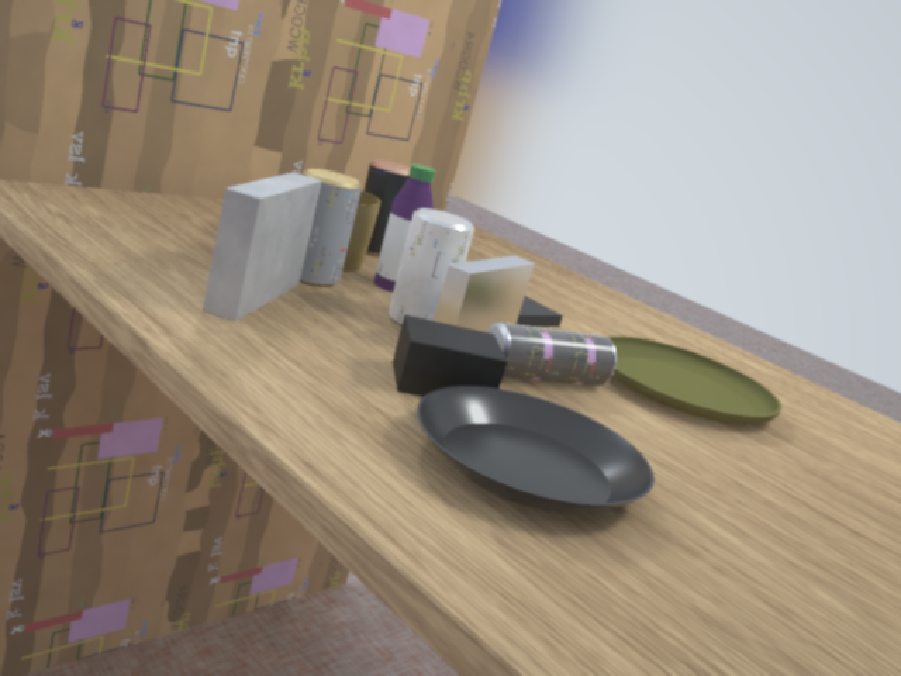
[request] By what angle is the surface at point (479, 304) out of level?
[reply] Approximately 90°.
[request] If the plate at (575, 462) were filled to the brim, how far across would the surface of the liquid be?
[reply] Approximately 187 millimeters.
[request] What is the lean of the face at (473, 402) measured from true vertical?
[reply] Approximately 49°.
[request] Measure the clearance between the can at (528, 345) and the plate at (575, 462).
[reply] Approximately 76 millimeters.
